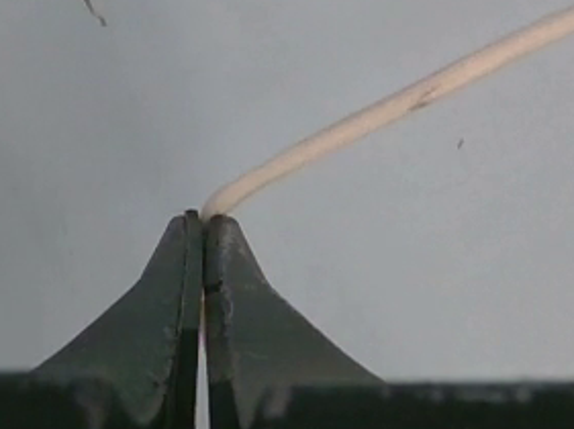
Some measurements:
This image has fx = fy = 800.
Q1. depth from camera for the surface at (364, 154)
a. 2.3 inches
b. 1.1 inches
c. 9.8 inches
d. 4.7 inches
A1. c

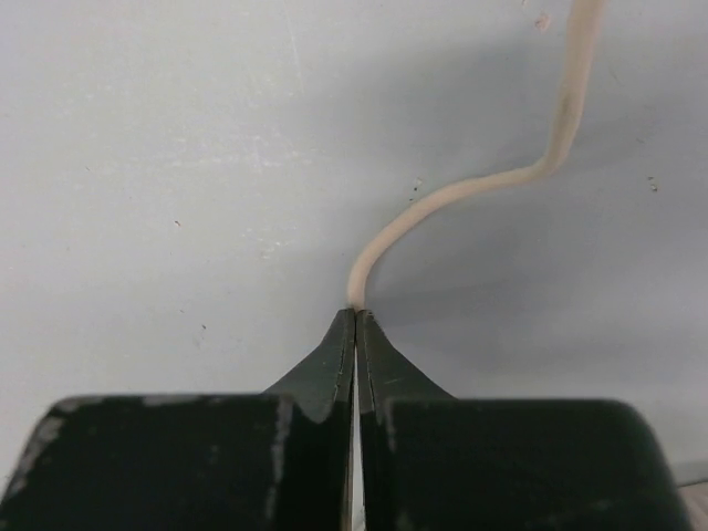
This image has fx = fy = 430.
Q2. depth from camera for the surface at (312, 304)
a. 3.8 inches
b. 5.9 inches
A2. b

